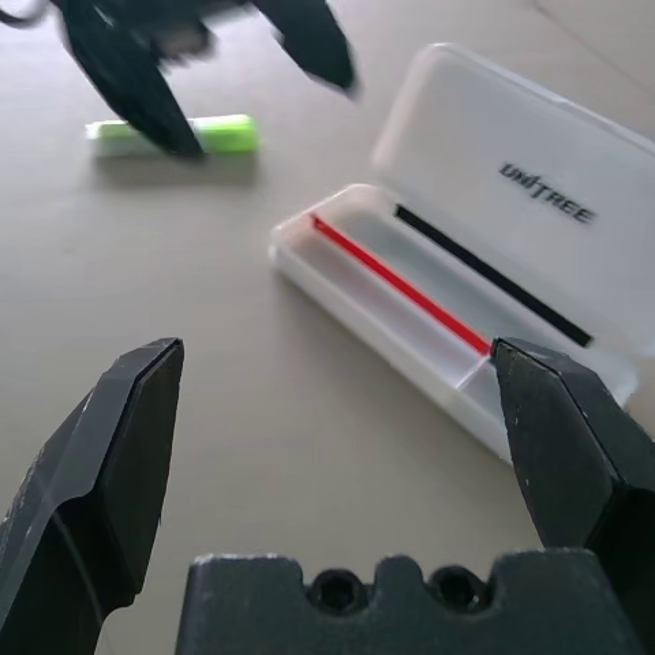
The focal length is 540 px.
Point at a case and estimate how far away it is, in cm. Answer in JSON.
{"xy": [509, 259], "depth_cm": 30.0}
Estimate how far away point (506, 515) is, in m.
0.231
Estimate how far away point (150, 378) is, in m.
0.100
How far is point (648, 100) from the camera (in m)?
0.484
